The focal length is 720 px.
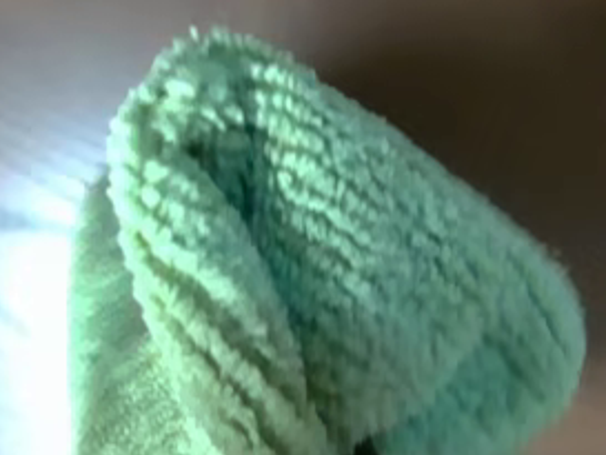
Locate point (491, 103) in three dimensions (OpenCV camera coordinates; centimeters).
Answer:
(8.2, -5.4, 31.0)

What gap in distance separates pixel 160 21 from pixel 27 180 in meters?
0.099

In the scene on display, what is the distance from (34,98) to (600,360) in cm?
28.7

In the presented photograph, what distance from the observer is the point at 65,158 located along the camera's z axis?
337 millimetres

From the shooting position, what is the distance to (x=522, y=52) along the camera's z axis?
30.4cm

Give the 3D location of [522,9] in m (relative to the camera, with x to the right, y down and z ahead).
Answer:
(0.092, -0.092, 0.300)

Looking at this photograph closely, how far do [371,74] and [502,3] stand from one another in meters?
0.062

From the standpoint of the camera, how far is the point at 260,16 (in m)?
0.313

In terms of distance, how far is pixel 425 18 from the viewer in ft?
1.002

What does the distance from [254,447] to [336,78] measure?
255 millimetres

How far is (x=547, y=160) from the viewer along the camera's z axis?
1.025ft

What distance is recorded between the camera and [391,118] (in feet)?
1.034

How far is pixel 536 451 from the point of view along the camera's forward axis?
34.1 cm

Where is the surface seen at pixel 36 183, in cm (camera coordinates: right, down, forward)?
(-12.6, -2.1, 34.1)

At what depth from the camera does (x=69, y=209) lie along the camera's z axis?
1.122 feet

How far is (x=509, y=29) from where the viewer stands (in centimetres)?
30.3
